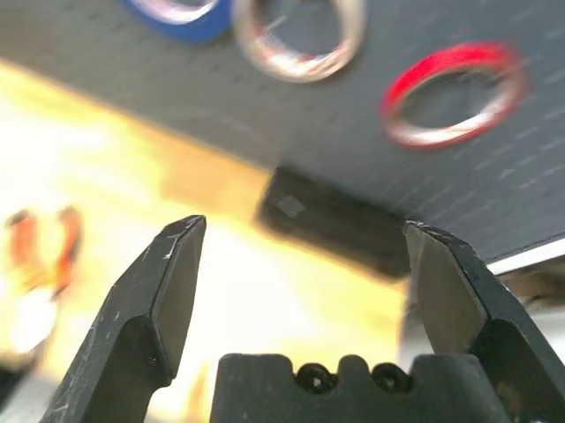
Input: closer to camera: the spot at pixel (151, 282) or the spot at pixel (192, 152)?
Output: the spot at pixel (151, 282)
Input: closer to camera: the spot at pixel (56, 50) or the spot at pixel (338, 92)?
Output: the spot at pixel (338, 92)
Input: Depth estimate for the spot at pixel (131, 117), please.
Output: 45.4 cm
Input: Work out how far the spot at pixel (194, 153) is from the camera's viewpoint.
Output: 46.3 cm
Input: Give the depth of the spot at pixel (147, 176) relative to the camera.
Output: 43.9 cm
Input: If you stretched a string from the spot at pixel (192, 152) straight to the spot at pixel (147, 176), how long would it be?
Output: 6.6 cm
